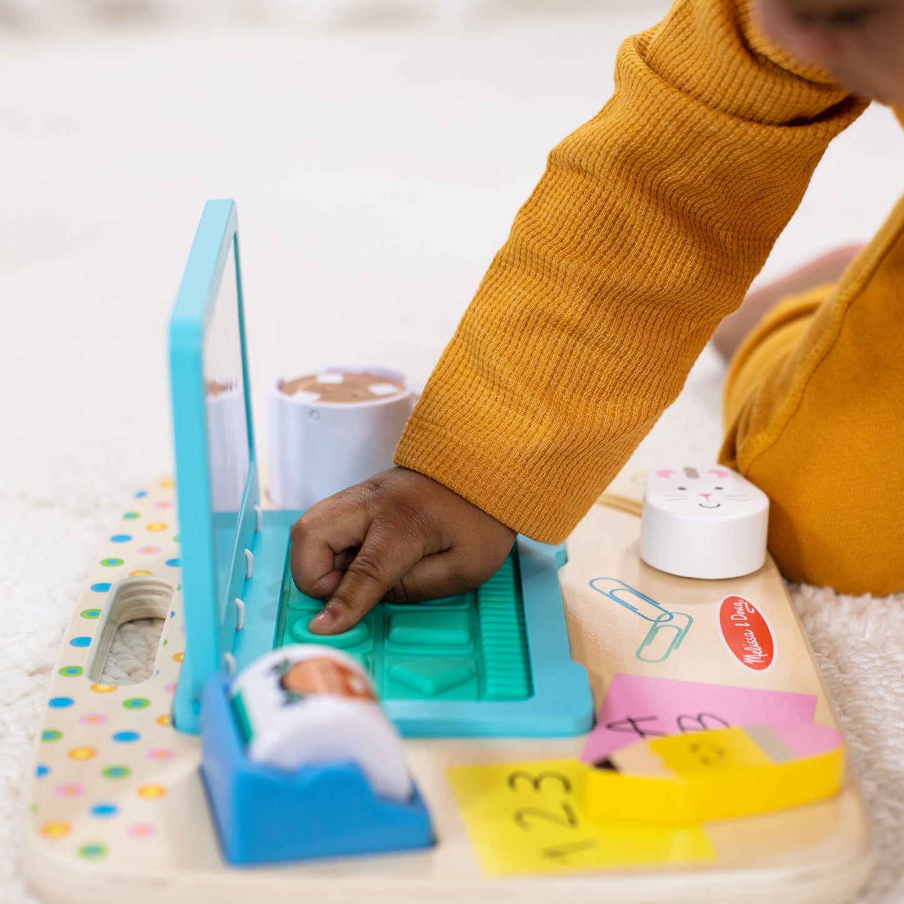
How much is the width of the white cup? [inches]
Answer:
2.5 inches.
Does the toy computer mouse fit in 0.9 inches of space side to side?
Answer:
No.
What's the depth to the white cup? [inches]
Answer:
32.6 inches.
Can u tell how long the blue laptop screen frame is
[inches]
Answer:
7.6 inches.
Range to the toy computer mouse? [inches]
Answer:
30.3 inches.
